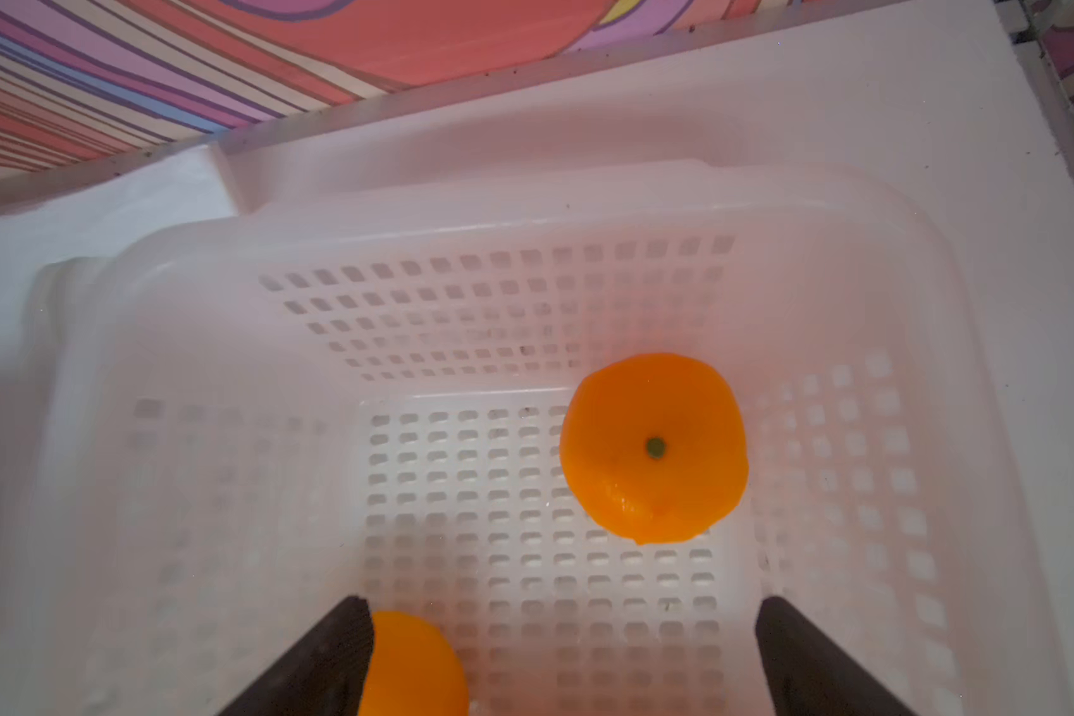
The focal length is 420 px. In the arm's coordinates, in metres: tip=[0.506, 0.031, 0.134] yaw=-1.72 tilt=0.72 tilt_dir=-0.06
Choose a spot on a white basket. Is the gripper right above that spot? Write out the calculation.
White basket: pixel (567, 197)
Where the gripper would land: (582, 556)
Offset right in the picture ≈ 0.000 m
Offset up in the picture ≈ 0.110 m
Picture right, in the arm's axes = (cos(yaw), sin(yaw)) = (cos(-1.72), sin(-1.72)) = (-0.149, -0.989)
Picture up, in the arm's axes = (-sin(yaw), cos(yaw)) = (0.989, -0.149)
Move = offset right * picture right + offset up * picture up = 0.000 * (-0.149, -0.989) + 0.110 * (0.989, -0.149) = (0.109, -0.016) m
New position = tip + move = (0.506, 0.031) + (0.109, -0.016) = (0.615, 0.015) m
Distance to move = sqrt(0.109^2 + (-0.016)^2) = 0.110 m
Lined up (within 0.02 m)? 0.110 >= 0.02, so no
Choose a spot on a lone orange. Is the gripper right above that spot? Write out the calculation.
Lone orange: pixel (653, 446)
Where the gripper would land: (582, 556)
Offset right in the picture ≈ 0.028 m
Offset up in the picture ≈ 0.043 m
Picture right, in the arm's axes = (cos(yaw), sin(yaw)) = (cos(-1.72), sin(-1.72)) = (-0.149, -0.989)
Picture up, in the arm's axes = (-sin(yaw), cos(yaw)) = (0.989, -0.149)
Move = offset right * picture right + offset up * picture up = 0.028 * (-0.149, -0.989) + 0.043 * (0.989, -0.149) = (0.038, -0.034) m
New position = tip + move = (0.506, 0.031) + (0.038, -0.034) = (0.544, -0.003) m
Distance to move = sqrt(0.038^2 + (-0.034)^2) = 0.051 m
Lined up (within 0.02 m)? 0.051 >= 0.02, so no
